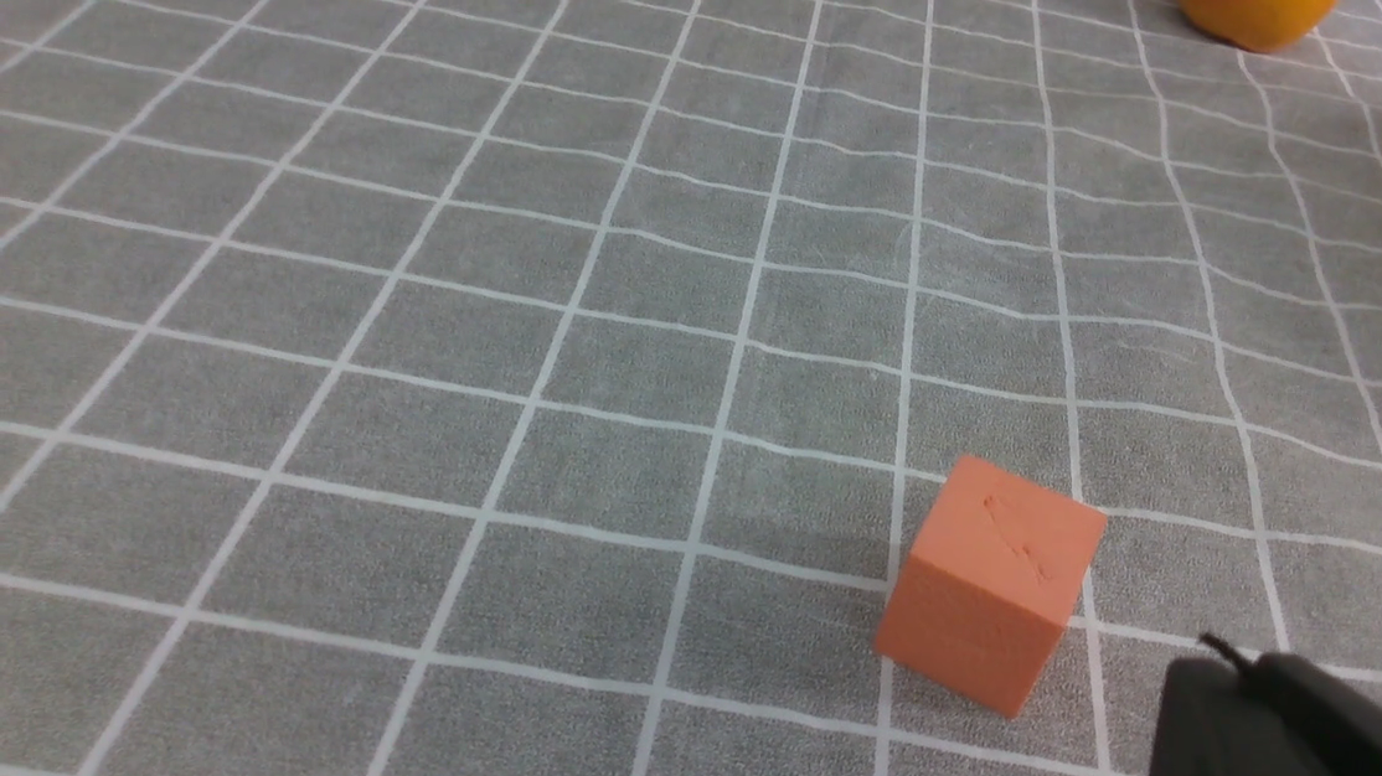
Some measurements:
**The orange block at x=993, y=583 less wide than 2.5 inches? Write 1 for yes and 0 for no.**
1

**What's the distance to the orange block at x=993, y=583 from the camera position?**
8.5 inches

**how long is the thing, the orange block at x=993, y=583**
1.8 inches

